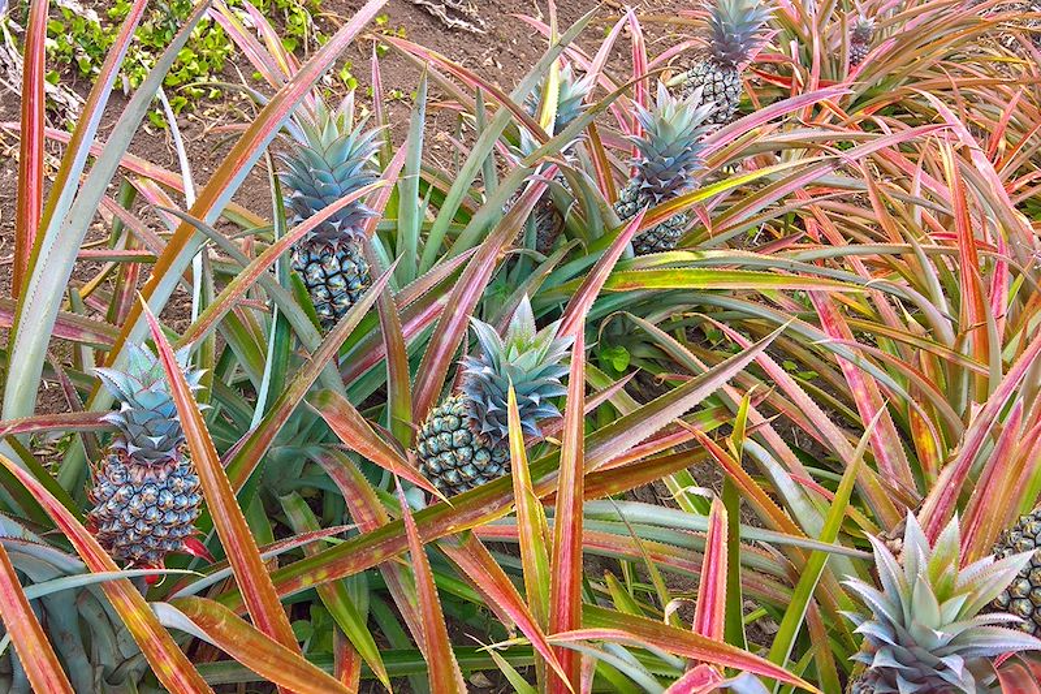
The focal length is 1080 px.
Question: Which one is less deep in the scene, the pineapple at (319,188) or the spot at pixel (150,500)?
(a) the pineapple at (319,188) (b) the spot at pixel (150,500)
Answer: b

Question: Which one is less deep in the scene, the spot at pixel (420,319) or the pineapple base at (143,507)?
(a) the pineapple base at (143,507) (b) the spot at pixel (420,319)
Answer: a

Question: distance from camera to the red-tinged leaf at (499,491)?
(a) 0.557 meters (b) 1.080 meters
Answer: b

Question: From this vantage point, how far off is the pineapple crown spikes at (517,370)?
(a) 3.870 meters (b) 2.036 meters (c) 0.563 meters (d) 1.071 meters
Answer: d

